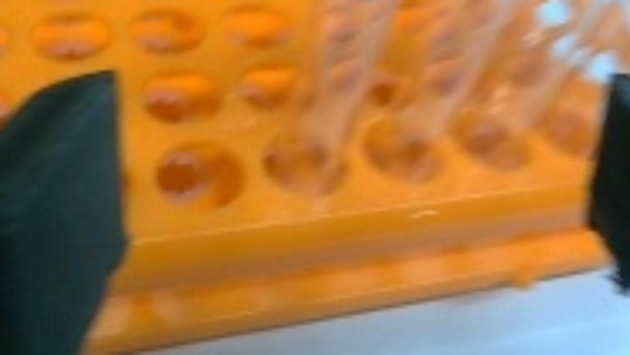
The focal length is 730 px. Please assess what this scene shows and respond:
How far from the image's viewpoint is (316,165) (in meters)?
0.15

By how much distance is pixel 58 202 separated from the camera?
0.248 feet

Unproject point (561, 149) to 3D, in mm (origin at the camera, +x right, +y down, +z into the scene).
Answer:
(58, -7, 174)

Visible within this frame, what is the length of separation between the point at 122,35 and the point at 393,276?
0.281 ft

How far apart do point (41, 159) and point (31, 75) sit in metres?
0.09

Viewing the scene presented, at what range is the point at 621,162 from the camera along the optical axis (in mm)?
92

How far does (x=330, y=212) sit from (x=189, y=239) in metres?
0.03

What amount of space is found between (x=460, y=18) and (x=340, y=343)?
0.295ft

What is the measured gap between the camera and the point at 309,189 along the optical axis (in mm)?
152

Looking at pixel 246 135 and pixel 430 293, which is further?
pixel 430 293

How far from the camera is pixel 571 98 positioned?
0.564 feet

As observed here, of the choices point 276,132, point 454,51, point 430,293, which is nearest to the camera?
point 454,51

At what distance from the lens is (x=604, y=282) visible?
0.21 meters

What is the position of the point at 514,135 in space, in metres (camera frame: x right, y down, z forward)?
(0.045, -0.010, 0.165)

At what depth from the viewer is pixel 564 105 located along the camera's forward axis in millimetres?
172

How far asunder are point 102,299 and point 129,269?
48 mm

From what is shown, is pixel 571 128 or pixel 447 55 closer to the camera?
pixel 447 55

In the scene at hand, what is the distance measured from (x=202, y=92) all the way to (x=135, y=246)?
4.5 cm

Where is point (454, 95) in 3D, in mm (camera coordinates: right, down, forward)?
(28, -17, 147)

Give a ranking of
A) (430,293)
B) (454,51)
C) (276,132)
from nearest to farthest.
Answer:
(454,51) < (276,132) < (430,293)

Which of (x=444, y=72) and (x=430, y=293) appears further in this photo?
(x=430, y=293)

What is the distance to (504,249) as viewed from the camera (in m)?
0.18

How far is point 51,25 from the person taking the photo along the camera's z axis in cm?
17.0
